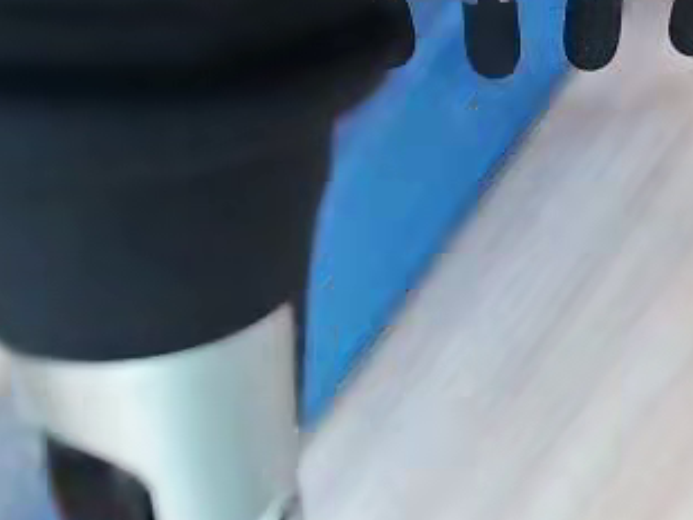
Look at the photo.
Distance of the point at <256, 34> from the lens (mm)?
About 53 millimetres
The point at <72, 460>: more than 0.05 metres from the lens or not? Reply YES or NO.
YES
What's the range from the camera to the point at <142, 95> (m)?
About 0.051 metres
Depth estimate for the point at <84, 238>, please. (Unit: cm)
About 5.7 centimetres
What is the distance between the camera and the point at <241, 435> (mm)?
About 72 millimetres
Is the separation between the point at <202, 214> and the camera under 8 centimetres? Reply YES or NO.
YES
